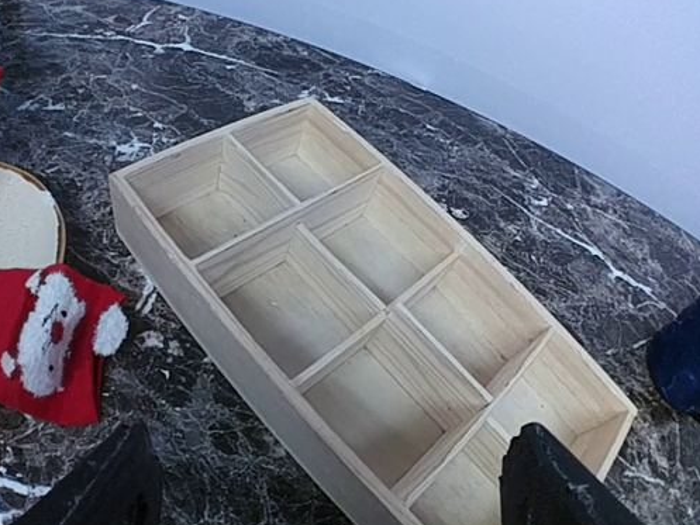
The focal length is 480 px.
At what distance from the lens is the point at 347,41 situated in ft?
1.662

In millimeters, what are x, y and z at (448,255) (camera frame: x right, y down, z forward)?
(64, -5, 308)

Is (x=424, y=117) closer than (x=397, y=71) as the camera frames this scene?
Yes

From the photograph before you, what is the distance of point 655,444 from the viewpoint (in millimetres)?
311

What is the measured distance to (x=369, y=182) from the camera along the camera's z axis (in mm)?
313

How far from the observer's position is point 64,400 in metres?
0.211

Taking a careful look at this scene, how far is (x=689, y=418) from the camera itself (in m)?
0.337

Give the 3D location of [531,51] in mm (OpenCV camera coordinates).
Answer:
(195, -224, 457)

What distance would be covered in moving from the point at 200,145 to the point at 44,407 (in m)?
0.177

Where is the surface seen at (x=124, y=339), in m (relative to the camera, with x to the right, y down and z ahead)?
(-0.126, 0.043, 0.247)

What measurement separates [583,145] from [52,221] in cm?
53.8

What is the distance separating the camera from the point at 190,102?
38.0 centimetres

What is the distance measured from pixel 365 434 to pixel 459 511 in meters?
0.071

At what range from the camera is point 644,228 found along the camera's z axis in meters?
0.480

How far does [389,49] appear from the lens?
1.645 feet

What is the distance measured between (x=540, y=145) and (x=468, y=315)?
27.9 centimetres

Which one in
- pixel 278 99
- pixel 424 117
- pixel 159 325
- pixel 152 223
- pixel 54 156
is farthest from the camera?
pixel 424 117

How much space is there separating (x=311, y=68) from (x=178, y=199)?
0.766 feet

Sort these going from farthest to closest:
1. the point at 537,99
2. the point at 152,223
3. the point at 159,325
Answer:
the point at 537,99 > the point at 159,325 > the point at 152,223

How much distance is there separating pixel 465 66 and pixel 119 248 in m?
0.402

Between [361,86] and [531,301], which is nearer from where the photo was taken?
[531,301]

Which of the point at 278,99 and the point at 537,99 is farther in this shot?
the point at 537,99

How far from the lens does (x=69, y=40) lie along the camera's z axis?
395 millimetres
